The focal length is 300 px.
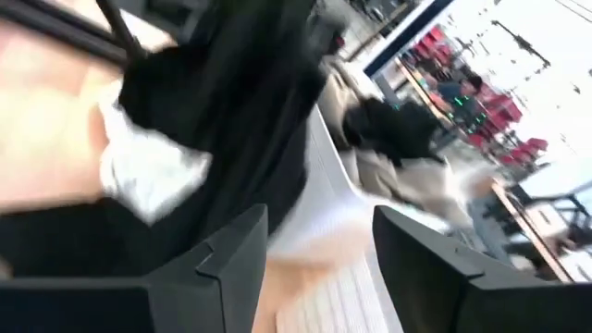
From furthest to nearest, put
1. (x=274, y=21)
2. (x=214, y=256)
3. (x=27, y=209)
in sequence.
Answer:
(x=27, y=209), (x=274, y=21), (x=214, y=256)

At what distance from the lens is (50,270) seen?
11.74 inches

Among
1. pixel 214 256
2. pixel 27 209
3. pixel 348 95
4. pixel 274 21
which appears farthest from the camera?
pixel 348 95

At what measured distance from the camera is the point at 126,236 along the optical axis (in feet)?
1.19

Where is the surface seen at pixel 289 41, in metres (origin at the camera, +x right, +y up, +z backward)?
(-0.004, 0.099, -0.235)

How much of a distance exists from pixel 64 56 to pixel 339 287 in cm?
54.5

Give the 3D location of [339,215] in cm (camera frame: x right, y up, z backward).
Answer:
(5.6, -6.1, -38.3)

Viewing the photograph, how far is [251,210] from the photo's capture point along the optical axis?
0.09 metres

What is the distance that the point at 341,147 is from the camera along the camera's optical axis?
0.41m

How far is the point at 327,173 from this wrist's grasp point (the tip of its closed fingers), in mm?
275

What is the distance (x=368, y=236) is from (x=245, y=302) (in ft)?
1.35

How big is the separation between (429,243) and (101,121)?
50.3 centimetres

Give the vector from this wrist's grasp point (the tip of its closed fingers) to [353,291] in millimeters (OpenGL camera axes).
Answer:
(58, -127, -240)

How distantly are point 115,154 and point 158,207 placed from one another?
0.10m

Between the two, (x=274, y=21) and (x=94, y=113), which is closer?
(x=274, y=21)

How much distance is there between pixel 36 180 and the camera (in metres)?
0.34

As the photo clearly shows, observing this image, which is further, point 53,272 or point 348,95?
point 348,95

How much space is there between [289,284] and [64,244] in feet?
1.00

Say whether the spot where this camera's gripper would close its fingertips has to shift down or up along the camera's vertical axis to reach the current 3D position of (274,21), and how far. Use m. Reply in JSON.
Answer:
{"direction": "up", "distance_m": 0.131}

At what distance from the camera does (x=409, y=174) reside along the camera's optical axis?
46.3cm

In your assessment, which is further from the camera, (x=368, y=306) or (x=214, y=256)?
(x=368, y=306)

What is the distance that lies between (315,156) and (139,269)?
0.26 meters

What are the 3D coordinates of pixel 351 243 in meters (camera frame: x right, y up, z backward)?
(0.090, -0.121, -0.474)

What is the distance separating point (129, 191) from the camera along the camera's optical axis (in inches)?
14.90

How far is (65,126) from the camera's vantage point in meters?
0.41

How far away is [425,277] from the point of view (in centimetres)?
7.3

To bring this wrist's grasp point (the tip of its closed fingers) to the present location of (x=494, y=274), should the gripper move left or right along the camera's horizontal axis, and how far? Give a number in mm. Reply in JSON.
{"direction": "right", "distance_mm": 29}
